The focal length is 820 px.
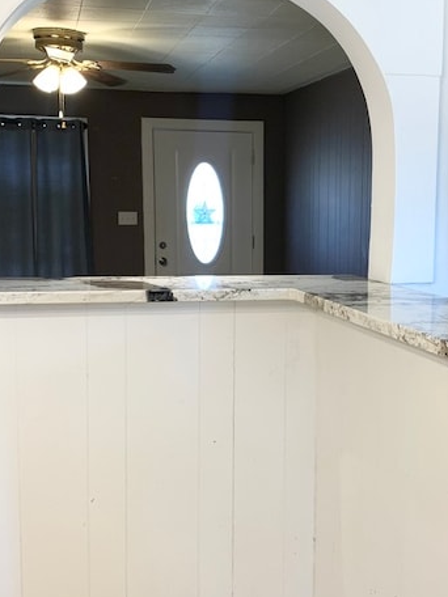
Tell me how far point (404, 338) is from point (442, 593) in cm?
45

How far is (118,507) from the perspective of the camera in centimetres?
206

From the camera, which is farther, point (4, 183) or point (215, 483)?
point (4, 183)

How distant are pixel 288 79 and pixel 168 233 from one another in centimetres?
159

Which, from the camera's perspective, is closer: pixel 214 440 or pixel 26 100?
pixel 214 440

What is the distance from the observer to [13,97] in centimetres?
610

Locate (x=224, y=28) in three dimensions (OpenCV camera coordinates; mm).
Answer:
(5, -1323, 4036)

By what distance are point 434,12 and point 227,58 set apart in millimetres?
3057

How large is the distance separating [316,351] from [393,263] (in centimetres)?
30

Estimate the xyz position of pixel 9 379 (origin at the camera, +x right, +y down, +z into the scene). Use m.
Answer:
(-0.50, 0.19, 1.96)

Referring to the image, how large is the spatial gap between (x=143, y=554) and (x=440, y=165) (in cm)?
124

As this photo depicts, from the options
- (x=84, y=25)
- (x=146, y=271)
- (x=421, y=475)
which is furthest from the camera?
(x=146, y=271)

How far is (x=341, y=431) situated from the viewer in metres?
1.93

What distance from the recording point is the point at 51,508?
202 cm

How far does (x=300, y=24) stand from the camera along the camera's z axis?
12.8 feet

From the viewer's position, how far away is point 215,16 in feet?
12.4

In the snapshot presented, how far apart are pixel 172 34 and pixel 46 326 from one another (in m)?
2.75

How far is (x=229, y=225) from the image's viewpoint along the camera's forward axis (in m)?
6.72

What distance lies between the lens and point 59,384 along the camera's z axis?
1988 mm

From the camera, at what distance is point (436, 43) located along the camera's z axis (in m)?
2.02

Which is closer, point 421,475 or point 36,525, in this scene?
point 421,475

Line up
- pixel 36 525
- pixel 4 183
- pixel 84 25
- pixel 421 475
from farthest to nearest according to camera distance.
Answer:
pixel 4 183 > pixel 84 25 > pixel 36 525 > pixel 421 475

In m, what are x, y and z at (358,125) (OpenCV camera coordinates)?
(0.81, -1.04, 4.90)
